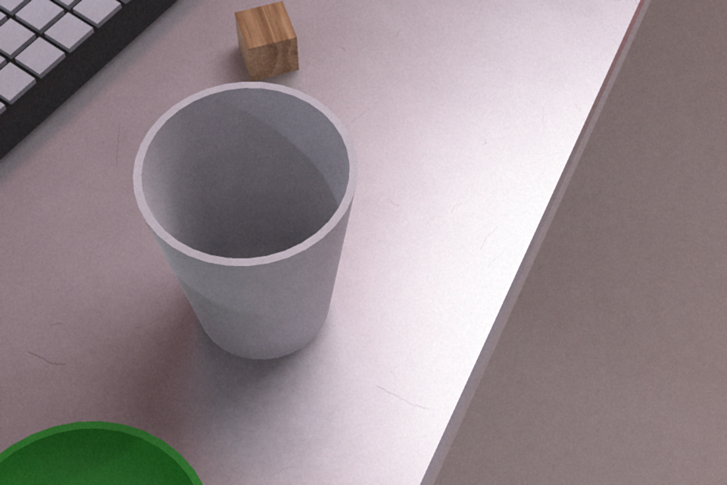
How far does the camera sit from the cup at (249, 204) (cm)? 51.5cm.
Work out whether point (553, 73) or point (305, 397) is the more distant one. point (553, 73)
Compare point (185, 230) with point (180, 93): which one is closer to the camera? I'd say point (185, 230).
Depth estimate for the cube at (266, 41), please. Measure in cm. It's roughly 57.0cm from the lens.
